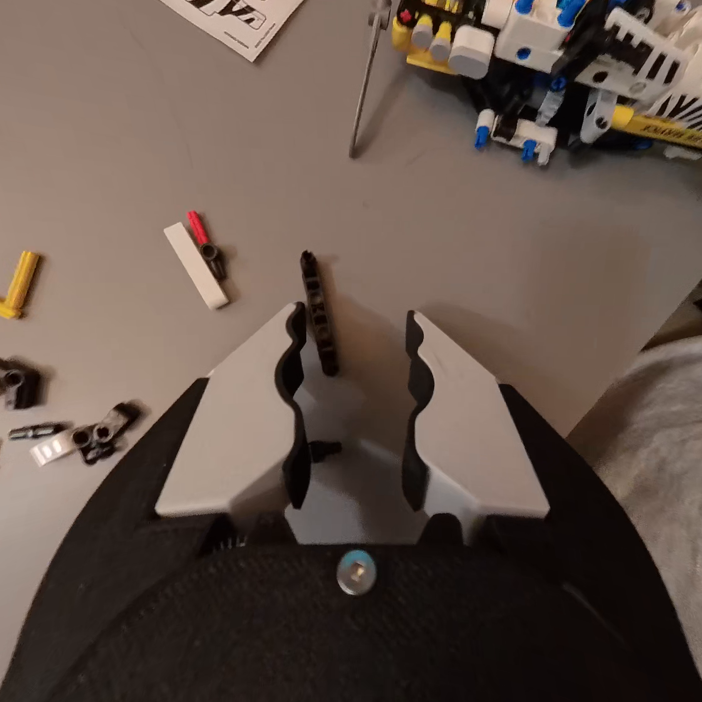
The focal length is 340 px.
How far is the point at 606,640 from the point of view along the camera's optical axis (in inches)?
1.72

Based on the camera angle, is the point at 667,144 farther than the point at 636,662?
Yes

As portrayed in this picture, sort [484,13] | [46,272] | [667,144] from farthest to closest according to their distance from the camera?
[667,144] → [46,272] → [484,13]

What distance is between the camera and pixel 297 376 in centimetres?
10.3

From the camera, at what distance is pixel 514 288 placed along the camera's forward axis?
166 millimetres

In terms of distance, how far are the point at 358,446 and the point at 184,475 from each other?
9.5cm

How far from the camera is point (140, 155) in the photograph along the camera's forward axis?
0.148 metres

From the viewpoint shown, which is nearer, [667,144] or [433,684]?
[433,684]

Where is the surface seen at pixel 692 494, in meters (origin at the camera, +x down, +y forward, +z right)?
(0.060, 0.139, 0.145)

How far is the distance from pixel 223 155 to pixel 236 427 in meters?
0.132

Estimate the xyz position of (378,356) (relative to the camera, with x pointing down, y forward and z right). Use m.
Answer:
(0.002, 0.158, 0.013)

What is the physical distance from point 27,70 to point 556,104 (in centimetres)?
22.6

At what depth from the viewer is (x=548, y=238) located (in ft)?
0.553

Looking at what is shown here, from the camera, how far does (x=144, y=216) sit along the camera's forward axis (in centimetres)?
14.8

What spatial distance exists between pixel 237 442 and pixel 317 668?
1.74 inches

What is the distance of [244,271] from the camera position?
152mm

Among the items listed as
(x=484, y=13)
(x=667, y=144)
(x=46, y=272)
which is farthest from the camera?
(x=667, y=144)

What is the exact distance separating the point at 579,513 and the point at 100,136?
0.695 ft

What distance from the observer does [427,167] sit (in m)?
0.163

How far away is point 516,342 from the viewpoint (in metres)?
0.165

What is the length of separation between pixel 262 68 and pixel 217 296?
0.362 feet

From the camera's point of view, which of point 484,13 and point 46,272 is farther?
point 46,272

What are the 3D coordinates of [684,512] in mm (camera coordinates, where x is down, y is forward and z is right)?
(66, 136, 139)
